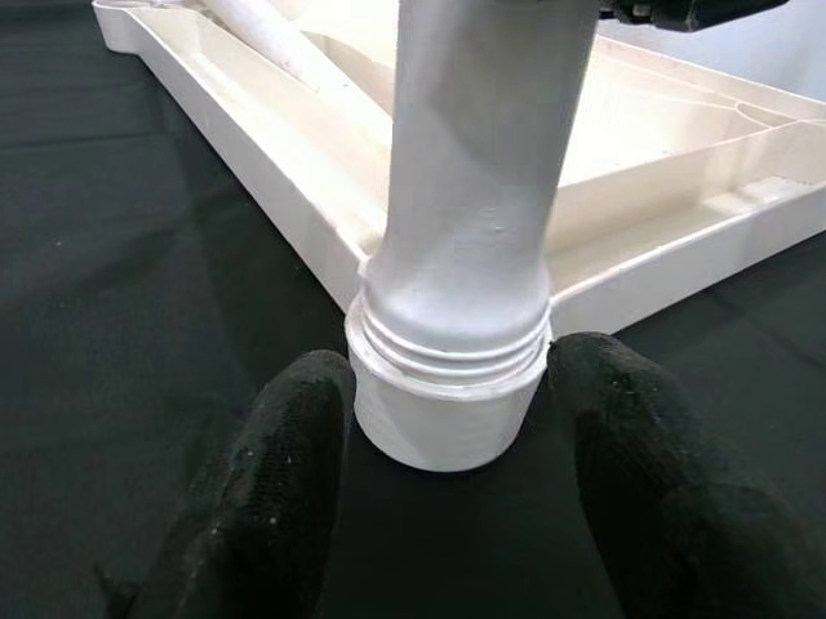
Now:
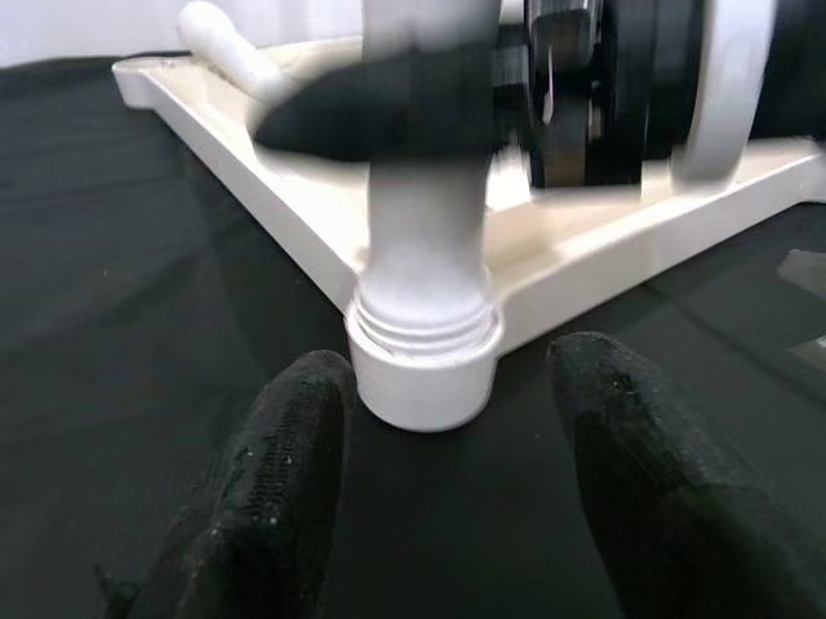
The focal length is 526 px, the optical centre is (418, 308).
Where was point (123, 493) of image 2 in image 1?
[69, 512]
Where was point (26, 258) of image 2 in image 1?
out of view
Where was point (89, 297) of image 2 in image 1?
[47, 266]
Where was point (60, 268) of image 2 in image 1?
[13, 232]
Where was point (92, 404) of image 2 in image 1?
[39, 395]
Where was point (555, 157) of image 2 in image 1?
moved
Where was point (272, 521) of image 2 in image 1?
on the gripper
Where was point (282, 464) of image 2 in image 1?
on the gripper
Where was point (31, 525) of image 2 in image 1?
out of view
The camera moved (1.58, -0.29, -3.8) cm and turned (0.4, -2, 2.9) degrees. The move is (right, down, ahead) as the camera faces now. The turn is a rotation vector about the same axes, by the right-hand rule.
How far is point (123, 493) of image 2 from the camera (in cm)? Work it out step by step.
In image 1: (69, 512)
Lens distortion: small
Corrected for the turn = (69, 512) rotated by (-0.4, 2, -2.9) degrees = (104, 528)
Disparity in y = 528 - 493 = 35 px
Pixels from centre = 528 - 308 = 220 px
Depth = (focal length × move down - pixels from centre × move ahead) / disparity = (526 × (-0.29) - 220 × (-3.8)) / 35 = (-152.54 - (-836)) / 35 = 683.46 / 35 = 19.5 cm
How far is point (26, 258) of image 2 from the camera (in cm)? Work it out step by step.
In image 1: out of view, so can't triangulate
Depth by eye ≈ 30.9 cm
